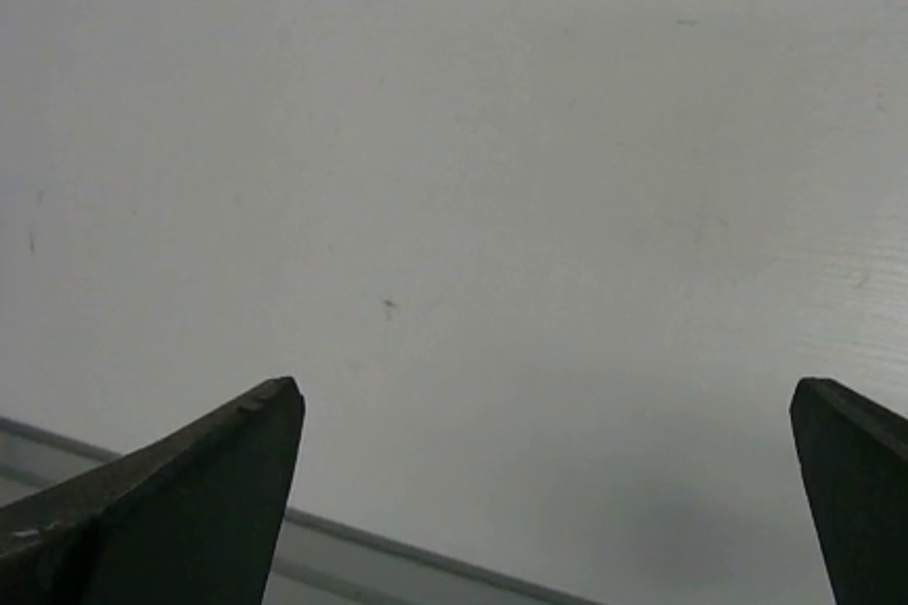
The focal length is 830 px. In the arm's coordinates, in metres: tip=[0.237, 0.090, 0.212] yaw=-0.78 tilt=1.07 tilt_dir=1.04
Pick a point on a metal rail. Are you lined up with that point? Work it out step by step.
Metal rail: at (503, 597)
Going straight down, the gripper lands at: (763, 406)
Offset right in the picture: about -0.125 m
Offset up in the picture: about -0.087 m
Picture right, in the arm's axes = (cos(yaw), sin(yaw)) = (cos(-0.78), sin(-0.78)) = (0.711, -0.703)
Picture up, in the arm's axes = (-sin(yaw), cos(yaw)) = (0.703, 0.711)
Move = offset right * picture right + offset up * picture up = -0.125 * (0.711, -0.703) + (-0.087) * (0.703, 0.711) = (-0.150, 0.026) m
Goal = tip + move = (0.237, 0.090) + (-0.150, 0.026) = (0.087, 0.116) m
Distance to move = sqrt((-0.150)^2 + 0.026^2) = 0.152 m
Lined up (within 0.02 m)? 0.152 >= 0.02, so no
